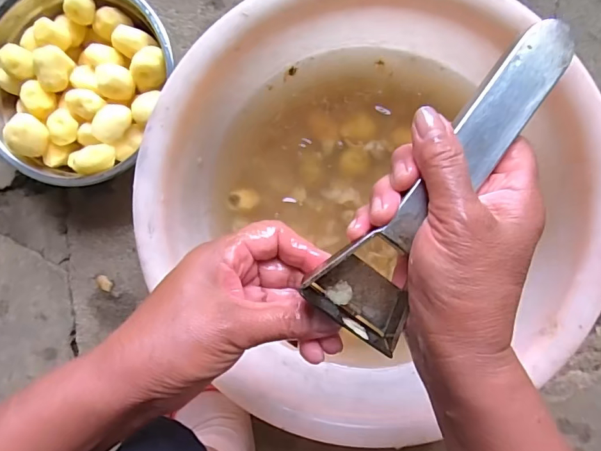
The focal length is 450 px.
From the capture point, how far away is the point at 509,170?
0.238m

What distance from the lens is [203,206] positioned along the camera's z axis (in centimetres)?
41.9

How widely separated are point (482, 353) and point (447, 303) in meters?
0.028

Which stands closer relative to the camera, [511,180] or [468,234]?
[468,234]

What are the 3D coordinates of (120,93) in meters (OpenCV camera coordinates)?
(-0.168, -0.123, 0.419)

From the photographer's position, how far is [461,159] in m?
0.215

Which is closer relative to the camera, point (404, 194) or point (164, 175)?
point (404, 194)

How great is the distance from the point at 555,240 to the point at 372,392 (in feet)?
0.648

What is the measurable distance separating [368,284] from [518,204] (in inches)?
3.34

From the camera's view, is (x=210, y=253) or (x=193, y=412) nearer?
(x=210, y=253)

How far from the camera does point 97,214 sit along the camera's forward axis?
490 mm

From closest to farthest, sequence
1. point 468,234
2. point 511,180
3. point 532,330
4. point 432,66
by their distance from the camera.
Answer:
point 468,234 < point 511,180 < point 532,330 < point 432,66

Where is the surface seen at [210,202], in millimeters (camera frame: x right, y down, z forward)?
(-86, -22, 428)

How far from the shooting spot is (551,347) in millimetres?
338

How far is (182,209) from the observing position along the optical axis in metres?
0.393

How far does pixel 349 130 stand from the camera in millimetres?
427

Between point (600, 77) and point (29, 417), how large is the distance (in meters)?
0.541

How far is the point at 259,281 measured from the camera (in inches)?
10.70

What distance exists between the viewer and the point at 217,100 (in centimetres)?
38.9

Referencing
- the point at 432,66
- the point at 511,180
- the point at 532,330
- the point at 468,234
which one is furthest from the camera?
the point at 432,66

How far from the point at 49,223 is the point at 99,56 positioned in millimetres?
192

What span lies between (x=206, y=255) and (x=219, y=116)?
0.199m

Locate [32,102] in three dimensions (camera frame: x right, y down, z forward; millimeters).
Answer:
(-253, -116, 423)
